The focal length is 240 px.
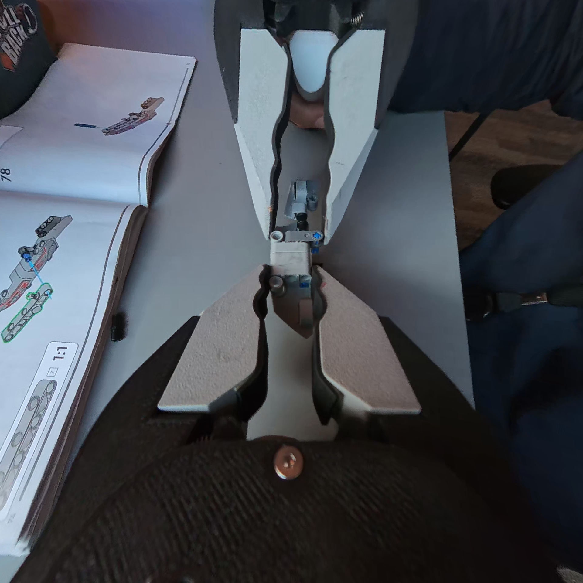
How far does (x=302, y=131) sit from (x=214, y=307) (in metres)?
0.208

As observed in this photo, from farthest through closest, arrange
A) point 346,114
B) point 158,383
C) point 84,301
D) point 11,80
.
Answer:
point 11,80 → point 84,301 → point 346,114 → point 158,383

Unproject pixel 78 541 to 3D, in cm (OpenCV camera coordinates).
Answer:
(-3.5, 4.1, 4.0)

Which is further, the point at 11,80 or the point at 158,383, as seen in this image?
the point at 11,80

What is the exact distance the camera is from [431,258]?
0.628 feet

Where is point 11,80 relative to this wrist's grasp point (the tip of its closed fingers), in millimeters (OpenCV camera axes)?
(-228, -157, 47)

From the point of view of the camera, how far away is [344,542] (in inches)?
1.59

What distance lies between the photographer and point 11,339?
140 mm

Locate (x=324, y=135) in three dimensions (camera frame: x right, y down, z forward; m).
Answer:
(0.031, -0.147, 0.230)

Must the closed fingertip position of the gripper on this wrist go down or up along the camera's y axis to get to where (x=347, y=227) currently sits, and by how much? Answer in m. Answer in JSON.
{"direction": "up", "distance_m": 0.036}

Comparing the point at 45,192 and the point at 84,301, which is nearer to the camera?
the point at 84,301

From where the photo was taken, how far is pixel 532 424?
17.8 cm

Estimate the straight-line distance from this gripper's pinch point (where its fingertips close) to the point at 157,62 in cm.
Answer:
27.2

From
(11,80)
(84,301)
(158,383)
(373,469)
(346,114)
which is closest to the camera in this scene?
(373,469)

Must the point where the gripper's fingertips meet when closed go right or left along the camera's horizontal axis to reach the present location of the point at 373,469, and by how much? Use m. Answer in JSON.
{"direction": "right", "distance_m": 0.016}

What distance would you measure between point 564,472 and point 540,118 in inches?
87.42

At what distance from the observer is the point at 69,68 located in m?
0.233

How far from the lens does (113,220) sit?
16.3 centimetres

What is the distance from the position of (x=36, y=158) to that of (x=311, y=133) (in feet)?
0.711

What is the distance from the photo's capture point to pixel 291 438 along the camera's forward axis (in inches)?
5.47

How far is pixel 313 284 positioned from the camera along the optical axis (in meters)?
0.123

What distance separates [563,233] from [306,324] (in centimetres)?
22.2

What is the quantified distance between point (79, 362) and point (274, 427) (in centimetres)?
11.6

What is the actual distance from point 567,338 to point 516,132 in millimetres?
1933

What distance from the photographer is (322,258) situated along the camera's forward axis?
7.22 inches

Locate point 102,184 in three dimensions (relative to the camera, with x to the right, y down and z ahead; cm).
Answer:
(-13.9, -7.9, 18.0)

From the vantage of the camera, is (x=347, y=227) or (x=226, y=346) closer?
(x=226, y=346)
